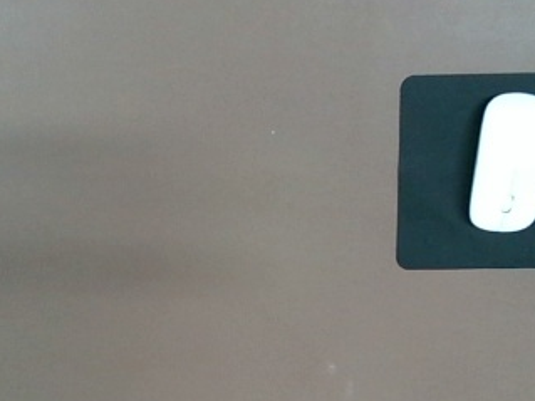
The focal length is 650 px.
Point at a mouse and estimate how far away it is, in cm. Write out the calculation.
Position in the image: (517, 133)
Edge pixels: (503, 231), (524, 92)
Size in pixels = sqrt((524 - 503)^2 + (231 - 92)^2) = 141 px
True size: about 11.2 cm
Distance = focal length * true size / size in pixels = 650 * 11.2 / 141 = 51.6 cm
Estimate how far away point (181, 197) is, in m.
0.553
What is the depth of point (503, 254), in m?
0.552
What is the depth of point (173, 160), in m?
0.545
